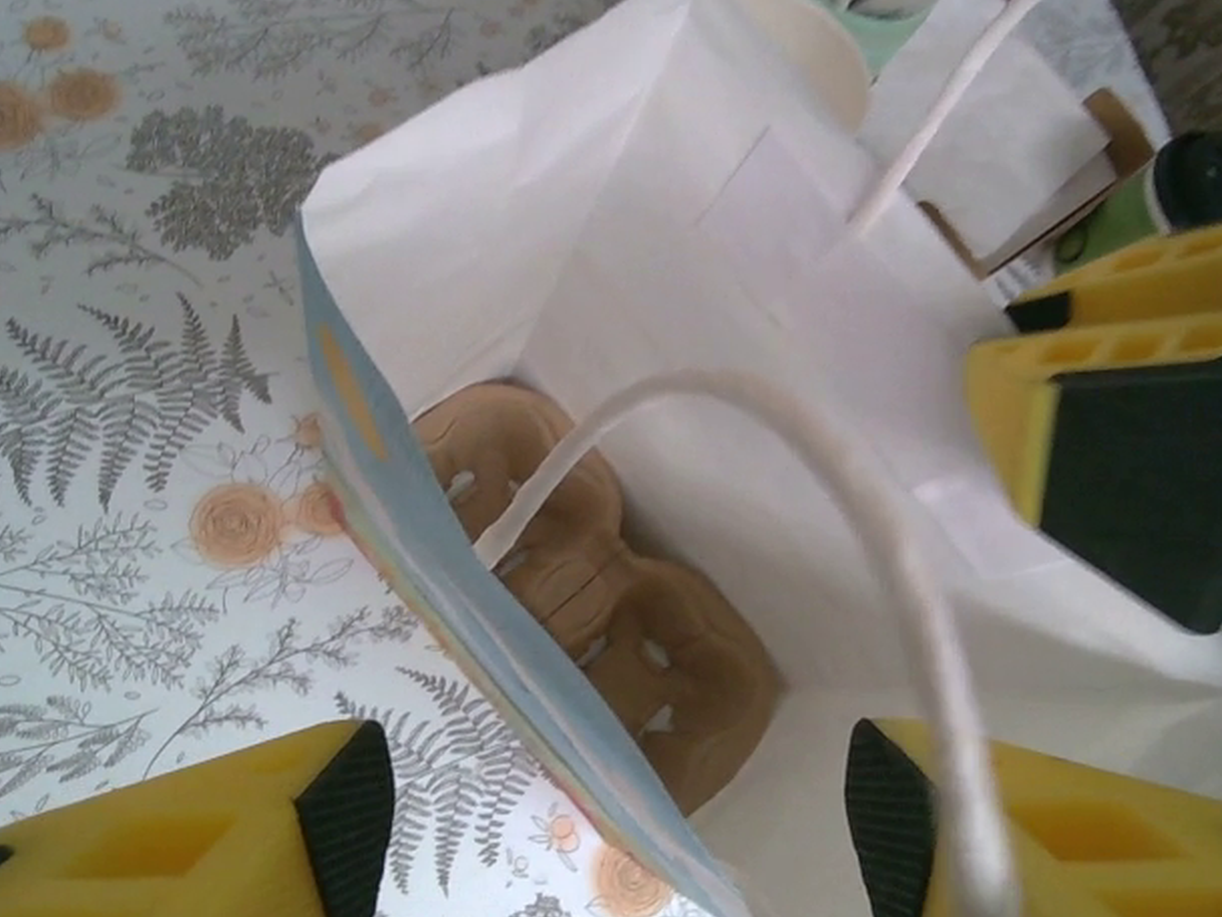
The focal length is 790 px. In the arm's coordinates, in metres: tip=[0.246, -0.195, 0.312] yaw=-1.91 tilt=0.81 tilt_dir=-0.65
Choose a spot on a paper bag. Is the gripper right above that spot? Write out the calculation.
Paper bag: at (622, 210)
Spot straight below the gripper: (423, 727)
Gap right in the image ≈ 0.036 m
Gap up in the image ≈ 0.155 m
Image right, in the arm's axes = (cos(yaw), sin(yaw)) = (cos(-1.91), sin(-1.91)) = (-0.333, -0.943)
Image up, in the arm's axes = (-sin(yaw), cos(yaw)) = (0.943, -0.333)
Move = gap right × image right + gap up × image up = 0.036 × (-0.333, -0.943) + 0.155 × (0.943, -0.333) = (0.134, -0.086) m
Goal = tip + move = (0.246, -0.195) + (0.134, -0.086) = (0.380, -0.281) m
Distance to move = √(0.134² + (-0.086)²) = 0.159 m
Lined up (within 0.02 m)? 0.159 ≥ 0.02, so no
